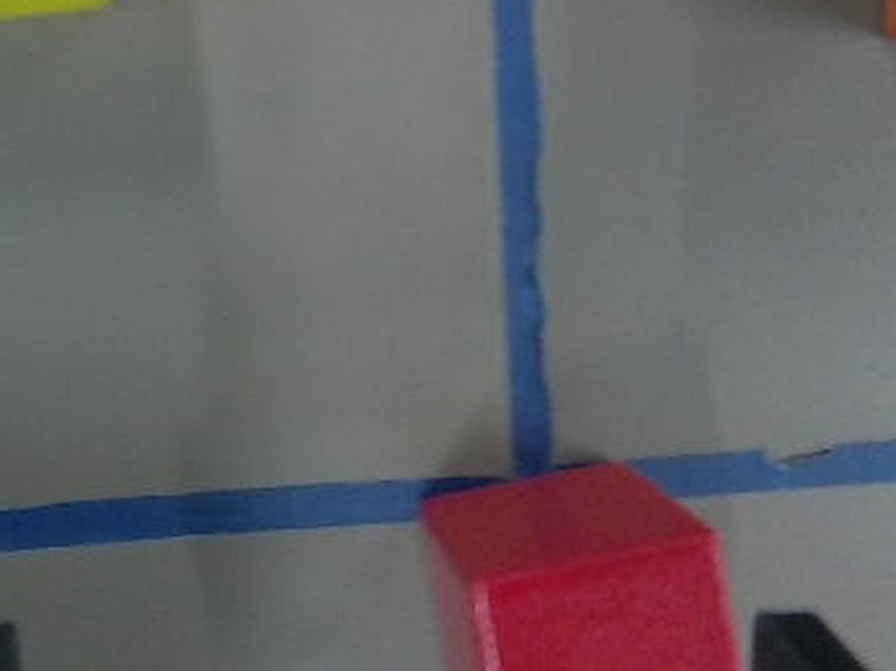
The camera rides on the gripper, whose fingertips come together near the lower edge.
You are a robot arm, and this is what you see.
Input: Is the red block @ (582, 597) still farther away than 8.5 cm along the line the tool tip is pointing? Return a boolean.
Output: False
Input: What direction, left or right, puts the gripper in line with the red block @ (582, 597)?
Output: Right
